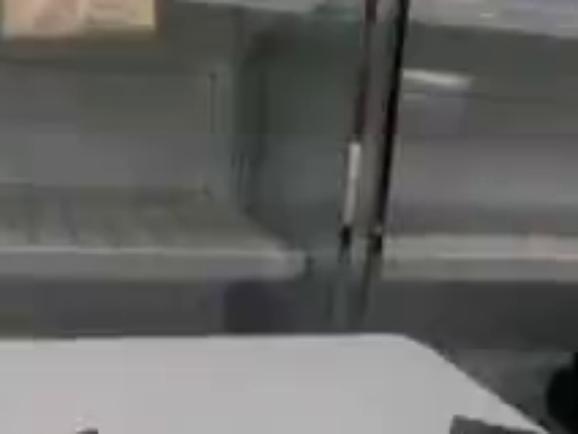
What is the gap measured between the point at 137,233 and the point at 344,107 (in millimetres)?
345

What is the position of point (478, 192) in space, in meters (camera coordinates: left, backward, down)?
(-0.361, -1.748, -0.045)

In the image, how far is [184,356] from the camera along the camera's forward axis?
2.076 ft

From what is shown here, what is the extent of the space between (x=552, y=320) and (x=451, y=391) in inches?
50.20

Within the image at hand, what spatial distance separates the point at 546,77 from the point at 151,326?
2.886 feet

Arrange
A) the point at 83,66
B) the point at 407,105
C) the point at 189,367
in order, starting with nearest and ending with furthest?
the point at 189,367, the point at 83,66, the point at 407,105

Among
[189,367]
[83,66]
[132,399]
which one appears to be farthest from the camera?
[83,66]

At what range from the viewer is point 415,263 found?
129.3 centimetres

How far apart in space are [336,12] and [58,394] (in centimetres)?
78.6

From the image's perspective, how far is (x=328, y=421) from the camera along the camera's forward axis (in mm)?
540

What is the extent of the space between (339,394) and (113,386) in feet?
0.480

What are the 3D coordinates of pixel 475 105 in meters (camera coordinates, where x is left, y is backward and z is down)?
(-0.348, -1.717, -0.207)

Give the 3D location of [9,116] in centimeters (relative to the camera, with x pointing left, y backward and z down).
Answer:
(45.7, -146.9, -16.3)

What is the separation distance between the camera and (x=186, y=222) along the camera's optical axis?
1.366 m

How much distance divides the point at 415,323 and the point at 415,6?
2.330 ft

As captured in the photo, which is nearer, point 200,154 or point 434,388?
point 434,388

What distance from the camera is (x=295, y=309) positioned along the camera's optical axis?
132.2 cm

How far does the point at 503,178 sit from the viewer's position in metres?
1.760

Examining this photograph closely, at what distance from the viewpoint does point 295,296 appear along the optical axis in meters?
1.328

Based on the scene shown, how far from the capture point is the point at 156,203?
1.469 meters

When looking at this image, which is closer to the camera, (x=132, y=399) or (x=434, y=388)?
(x=132, y=399)

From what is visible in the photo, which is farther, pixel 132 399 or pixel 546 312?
pixel 546 312

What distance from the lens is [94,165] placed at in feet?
5.012
